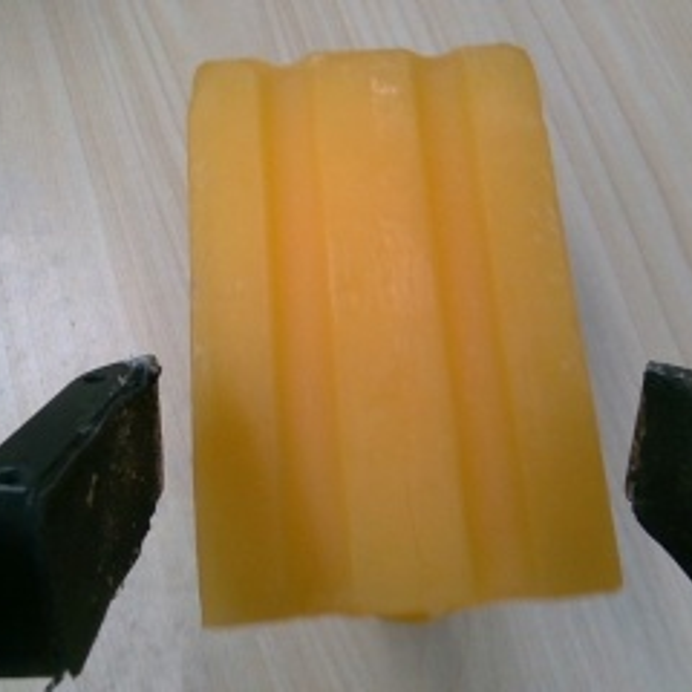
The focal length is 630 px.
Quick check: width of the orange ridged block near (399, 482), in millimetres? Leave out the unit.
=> 70
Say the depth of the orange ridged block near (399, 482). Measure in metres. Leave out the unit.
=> 0.108
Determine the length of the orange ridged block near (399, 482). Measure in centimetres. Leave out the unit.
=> 10.8
